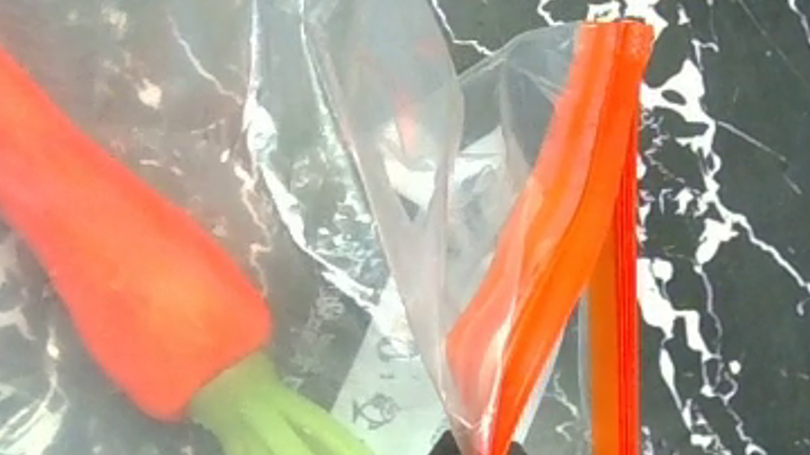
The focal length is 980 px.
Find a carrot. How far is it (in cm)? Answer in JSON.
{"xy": [167, 309], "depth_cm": 26.9}
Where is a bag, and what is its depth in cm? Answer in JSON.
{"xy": [28, 118], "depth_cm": 25.9}
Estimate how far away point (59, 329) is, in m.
0.260
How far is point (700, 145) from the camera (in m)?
0.334
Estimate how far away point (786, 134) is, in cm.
34.8
